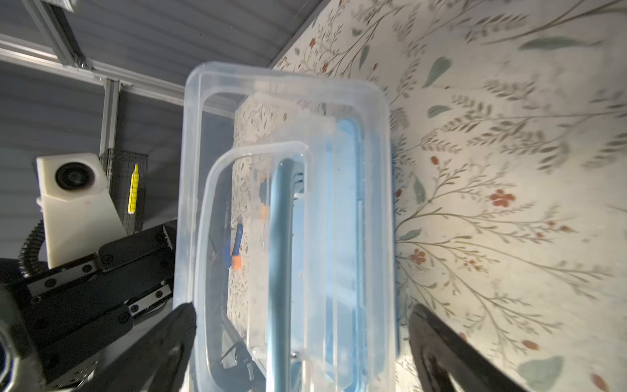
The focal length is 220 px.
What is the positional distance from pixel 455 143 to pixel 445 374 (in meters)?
0.193

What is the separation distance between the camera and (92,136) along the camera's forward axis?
2.128 feet

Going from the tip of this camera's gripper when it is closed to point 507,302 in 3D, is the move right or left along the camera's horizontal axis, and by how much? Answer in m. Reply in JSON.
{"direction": "right", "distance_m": 0.164}

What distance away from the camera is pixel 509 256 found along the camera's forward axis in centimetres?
17.5

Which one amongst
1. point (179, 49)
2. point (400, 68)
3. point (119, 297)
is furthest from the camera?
point (179, 49)

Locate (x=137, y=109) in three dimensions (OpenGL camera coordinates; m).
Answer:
(-0.538, 0.251, -0.717)

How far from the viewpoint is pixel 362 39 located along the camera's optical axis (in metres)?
0.318

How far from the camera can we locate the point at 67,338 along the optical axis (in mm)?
150

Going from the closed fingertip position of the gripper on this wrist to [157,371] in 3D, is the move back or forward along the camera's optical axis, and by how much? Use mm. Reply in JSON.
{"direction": "back", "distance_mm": 21}

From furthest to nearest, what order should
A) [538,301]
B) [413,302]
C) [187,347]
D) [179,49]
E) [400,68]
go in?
1. [179,49]
2. [400,68]
3. [413,302]
4. [538,301]
5. [187,347]

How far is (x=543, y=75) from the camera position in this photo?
0.538 ft

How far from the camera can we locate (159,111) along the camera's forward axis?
2.465 feet

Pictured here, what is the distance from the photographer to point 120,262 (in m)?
0.184

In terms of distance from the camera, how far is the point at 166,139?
0.758 m

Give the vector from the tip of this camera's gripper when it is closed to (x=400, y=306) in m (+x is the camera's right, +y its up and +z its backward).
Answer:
(0.112, -0.071, -0.153)

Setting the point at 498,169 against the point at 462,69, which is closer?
the point at 498,169

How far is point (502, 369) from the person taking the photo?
6.86 inches

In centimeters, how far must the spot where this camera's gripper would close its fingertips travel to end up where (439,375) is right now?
5.4

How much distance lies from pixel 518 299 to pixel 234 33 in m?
0.653

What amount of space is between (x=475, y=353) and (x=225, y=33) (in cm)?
65.8

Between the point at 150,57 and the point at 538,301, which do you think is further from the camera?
the point at 150,57

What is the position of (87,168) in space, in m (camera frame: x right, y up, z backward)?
(-0.172, 0.018, -0.176)

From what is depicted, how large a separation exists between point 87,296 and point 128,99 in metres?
0.752

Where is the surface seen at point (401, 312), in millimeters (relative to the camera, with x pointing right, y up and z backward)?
(112, -127, -246)

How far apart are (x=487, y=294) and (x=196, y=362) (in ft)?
0.811

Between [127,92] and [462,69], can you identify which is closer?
[462,69]

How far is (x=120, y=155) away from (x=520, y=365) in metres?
0.857
